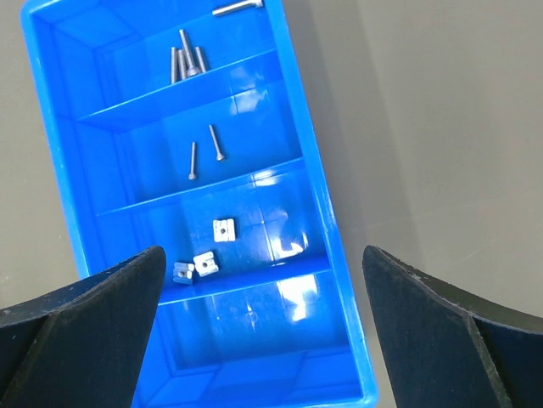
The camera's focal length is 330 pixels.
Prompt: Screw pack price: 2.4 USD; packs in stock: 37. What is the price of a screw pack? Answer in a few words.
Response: 2.4 USD

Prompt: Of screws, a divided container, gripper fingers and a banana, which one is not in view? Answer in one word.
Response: Banana

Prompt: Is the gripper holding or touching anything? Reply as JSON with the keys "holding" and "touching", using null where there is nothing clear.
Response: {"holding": null, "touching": null}

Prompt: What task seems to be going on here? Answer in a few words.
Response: Sorting small parts into compartments

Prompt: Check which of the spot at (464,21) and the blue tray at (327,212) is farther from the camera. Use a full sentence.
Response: As for the spot at (464,21) and the blue tray at (327,212), the farther away is the spot at (464,21).

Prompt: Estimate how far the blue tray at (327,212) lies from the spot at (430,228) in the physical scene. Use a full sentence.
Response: The 3D distance between the spot at (430,228) and the blue tray at (327,212) comes to 11.9 cm.

